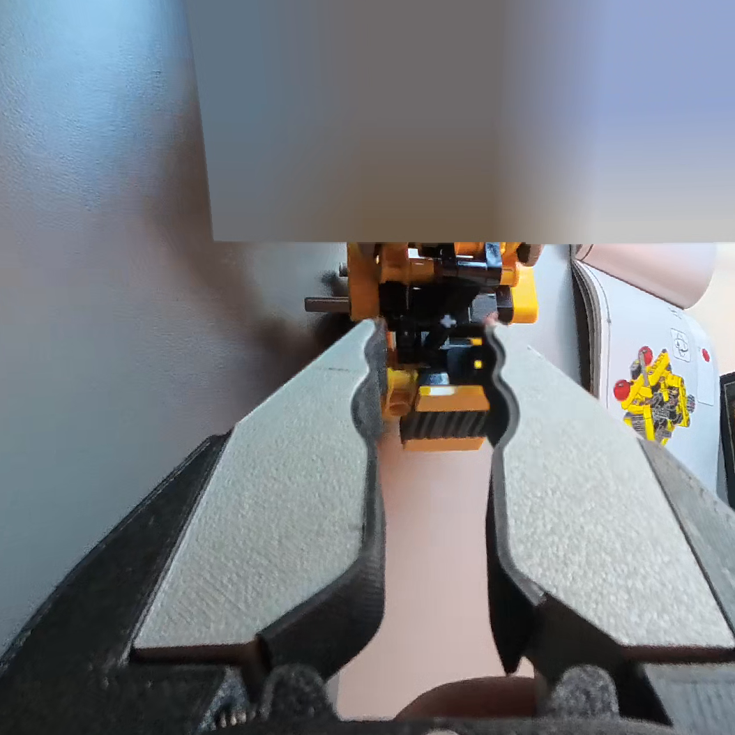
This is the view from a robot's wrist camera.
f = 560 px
Query: Work out how much farther point (731,494) lies from the camera than point (143,360) does.
Result: 12.9 centimetres
